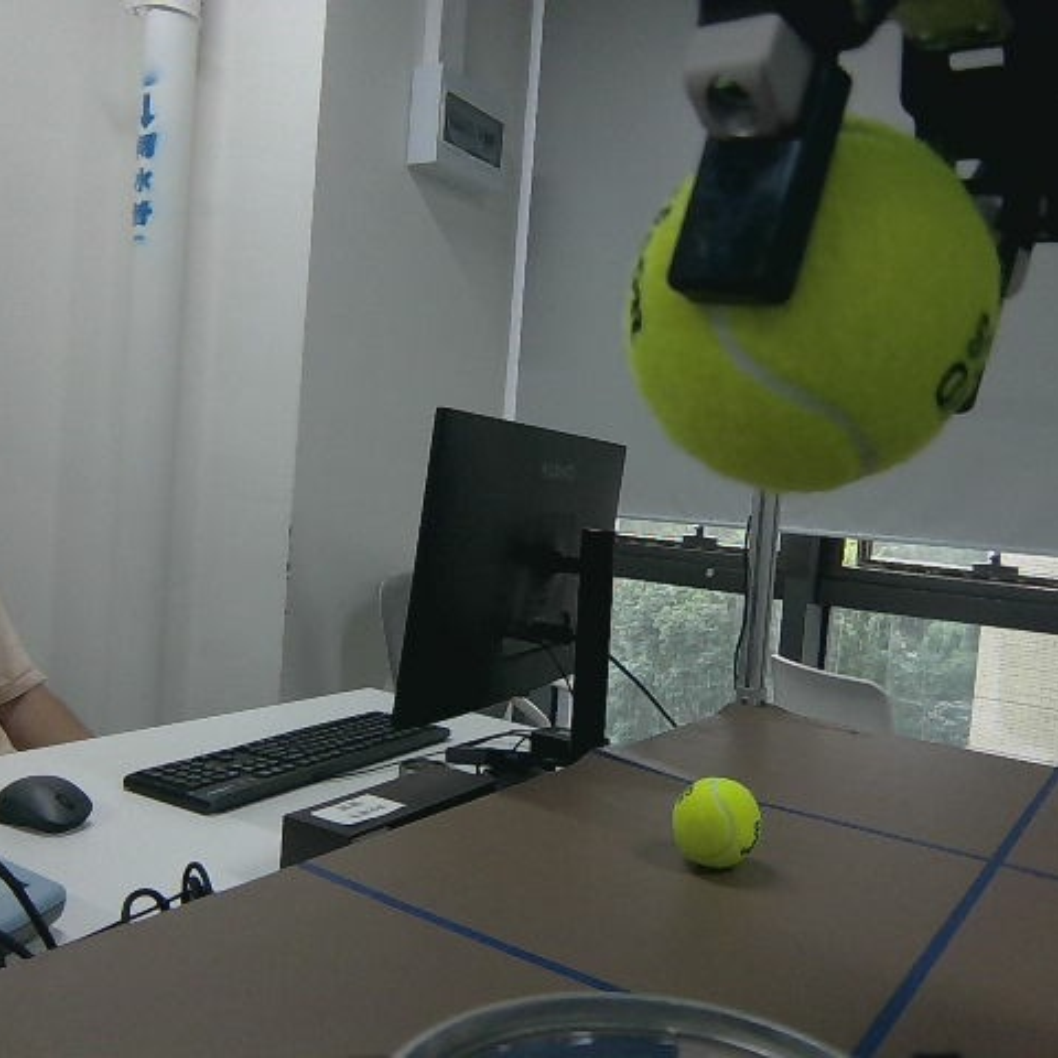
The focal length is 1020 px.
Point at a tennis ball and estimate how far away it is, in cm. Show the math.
Position in the image: (805, 395)
Edge pixels: (637, 386), (993, 242)
Size in the image = √((993 - 637)² + (386 - 242)²) = 384 px
Physical size ≈ 7.2 cm
Depth = focal length · physical size / size in the image = 1020 · 7.2 / 384 = 19.1 cm
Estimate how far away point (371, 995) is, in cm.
56.1
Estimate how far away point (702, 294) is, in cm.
18.0
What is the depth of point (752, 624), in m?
1.393
